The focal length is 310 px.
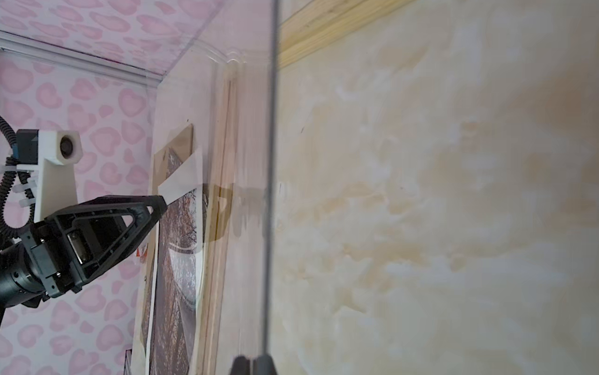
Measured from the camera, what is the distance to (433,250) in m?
0.15

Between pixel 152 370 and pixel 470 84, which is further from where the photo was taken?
pixel 152 370

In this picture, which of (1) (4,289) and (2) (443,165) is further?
(1) (4,289)

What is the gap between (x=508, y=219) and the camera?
133 millimetres

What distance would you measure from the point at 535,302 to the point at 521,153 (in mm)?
50

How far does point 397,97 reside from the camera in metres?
0.18

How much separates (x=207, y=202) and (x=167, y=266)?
0.20m

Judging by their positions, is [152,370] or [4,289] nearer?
[4,289]

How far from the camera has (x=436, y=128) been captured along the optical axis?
15.9 centimetres

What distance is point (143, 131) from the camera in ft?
2.77

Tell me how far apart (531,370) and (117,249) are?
28.7 cm

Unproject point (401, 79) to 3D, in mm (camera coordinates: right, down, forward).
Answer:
(51, -53, 177)

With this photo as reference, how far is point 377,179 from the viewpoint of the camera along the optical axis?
18.3cm

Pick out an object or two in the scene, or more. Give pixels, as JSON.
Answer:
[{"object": "clear sheet", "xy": [273, 156]}]

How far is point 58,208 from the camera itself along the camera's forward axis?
26.9 centimetres

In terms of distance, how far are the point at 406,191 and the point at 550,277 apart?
6.3 centimetres

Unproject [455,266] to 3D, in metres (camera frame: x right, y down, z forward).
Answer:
(0.065, 0.032, 0.146)

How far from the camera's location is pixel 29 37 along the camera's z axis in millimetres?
635
